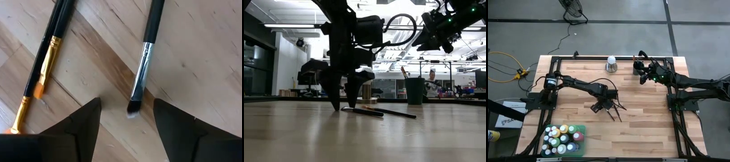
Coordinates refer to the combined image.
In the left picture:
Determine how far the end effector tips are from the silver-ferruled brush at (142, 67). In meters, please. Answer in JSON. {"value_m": 0.032}
